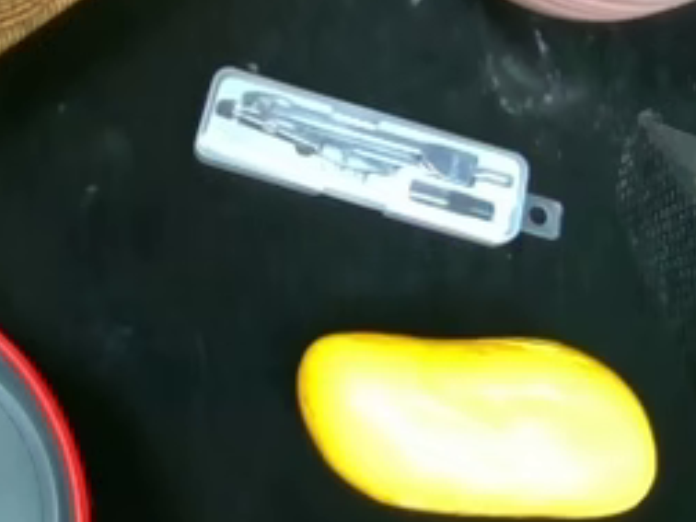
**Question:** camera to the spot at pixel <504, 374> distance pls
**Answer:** I'd say 30.1 cm.

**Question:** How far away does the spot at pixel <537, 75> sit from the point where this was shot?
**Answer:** That's 37.7 cm.

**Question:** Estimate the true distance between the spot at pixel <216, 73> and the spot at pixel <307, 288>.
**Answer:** They're about 9.0 cm apart.

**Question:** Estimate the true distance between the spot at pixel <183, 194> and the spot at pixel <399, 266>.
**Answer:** I get 8.5 cm.

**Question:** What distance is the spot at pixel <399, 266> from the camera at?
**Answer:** That's 34.2 cm.

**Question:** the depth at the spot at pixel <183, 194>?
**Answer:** Around 32.4 cm.

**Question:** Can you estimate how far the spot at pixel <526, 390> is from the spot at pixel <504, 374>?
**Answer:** About 0.8 cm apart.

